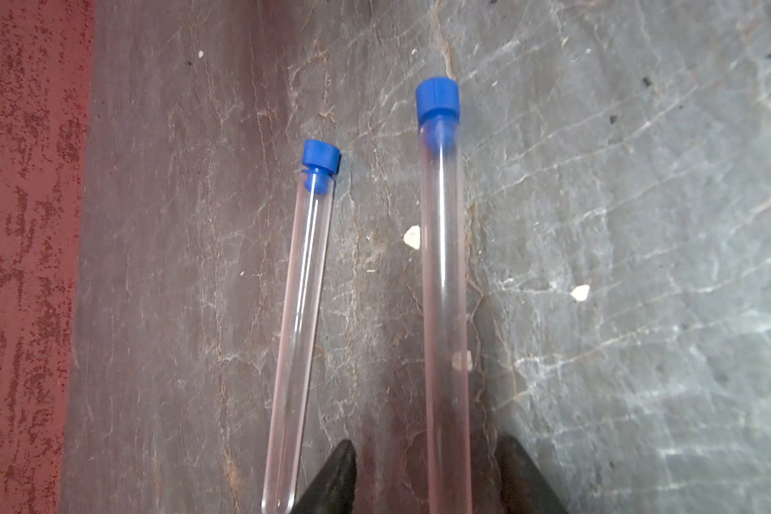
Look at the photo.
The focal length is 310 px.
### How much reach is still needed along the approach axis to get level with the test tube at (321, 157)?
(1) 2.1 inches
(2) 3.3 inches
(2)

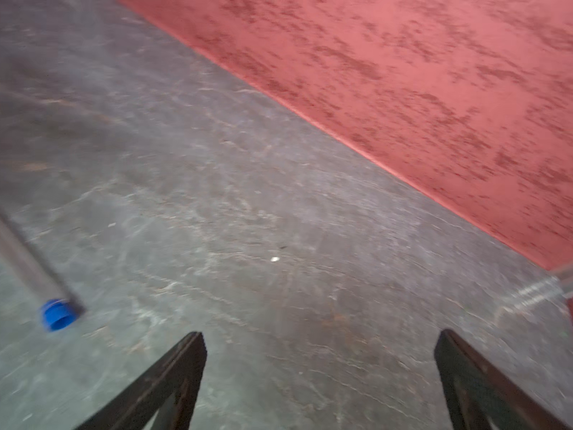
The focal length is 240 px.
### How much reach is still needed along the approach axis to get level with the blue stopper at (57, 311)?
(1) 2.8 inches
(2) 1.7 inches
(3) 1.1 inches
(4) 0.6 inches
(1)

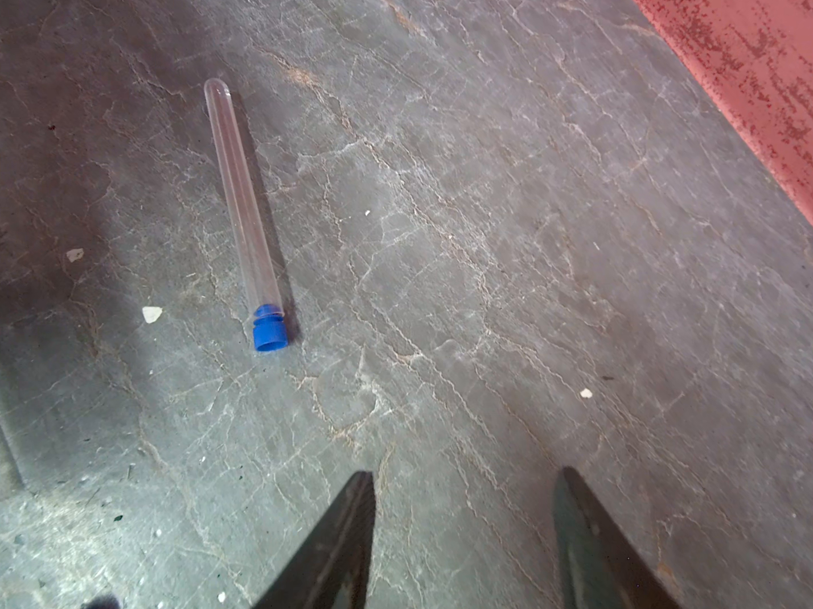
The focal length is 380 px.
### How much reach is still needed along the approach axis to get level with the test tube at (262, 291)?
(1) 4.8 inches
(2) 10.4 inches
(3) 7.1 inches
(1)

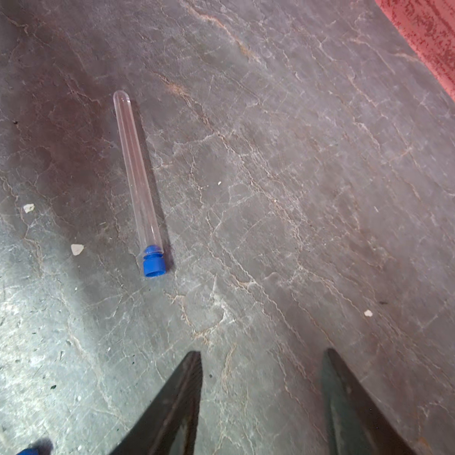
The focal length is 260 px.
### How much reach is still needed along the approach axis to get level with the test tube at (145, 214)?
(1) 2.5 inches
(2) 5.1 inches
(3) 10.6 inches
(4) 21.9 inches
(2)

